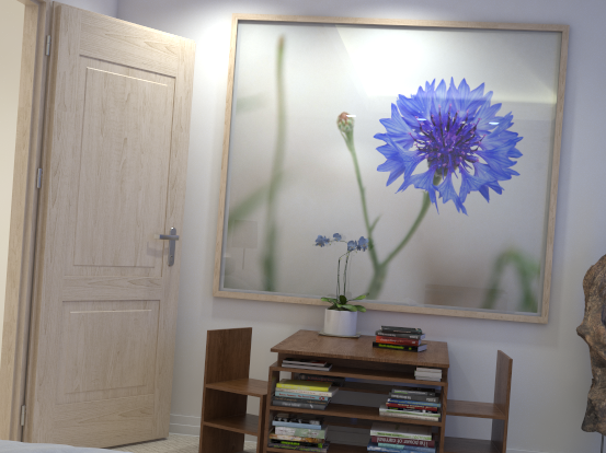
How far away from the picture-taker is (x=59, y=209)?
427 cm

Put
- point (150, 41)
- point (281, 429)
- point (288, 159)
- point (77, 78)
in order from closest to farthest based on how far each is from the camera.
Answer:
1. point (281, 429)
2. point (77, 78)
3. point (150, 41)
4. point (288, 159)

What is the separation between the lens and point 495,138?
15.8 feet

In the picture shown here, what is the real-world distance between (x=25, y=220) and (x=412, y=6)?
2177mm

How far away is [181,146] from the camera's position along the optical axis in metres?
4.85

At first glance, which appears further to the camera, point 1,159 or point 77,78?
point 1,159

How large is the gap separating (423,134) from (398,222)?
0.46 meters

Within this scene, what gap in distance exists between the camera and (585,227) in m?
4.77

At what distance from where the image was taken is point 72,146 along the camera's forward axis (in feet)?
14.2

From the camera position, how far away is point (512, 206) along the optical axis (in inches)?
189

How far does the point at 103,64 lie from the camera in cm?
444

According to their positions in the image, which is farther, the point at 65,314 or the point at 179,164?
the point at 179,164

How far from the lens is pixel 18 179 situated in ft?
13.7

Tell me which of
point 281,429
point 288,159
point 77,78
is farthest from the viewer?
point 288,159

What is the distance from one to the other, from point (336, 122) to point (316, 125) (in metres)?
0.11

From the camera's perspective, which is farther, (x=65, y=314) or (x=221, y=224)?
(x=221, y=224)

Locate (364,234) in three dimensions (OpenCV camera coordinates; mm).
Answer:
(309, 42, 4900)

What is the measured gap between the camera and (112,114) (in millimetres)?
4489

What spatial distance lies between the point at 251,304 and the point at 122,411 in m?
0.85

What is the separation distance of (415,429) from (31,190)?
1.94 metres

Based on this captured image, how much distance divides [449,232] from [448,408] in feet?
3.13

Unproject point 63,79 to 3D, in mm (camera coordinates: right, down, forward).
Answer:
(-1055, -647, 4254)

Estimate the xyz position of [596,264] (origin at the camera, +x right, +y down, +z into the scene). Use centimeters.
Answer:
(138, 18, 458)
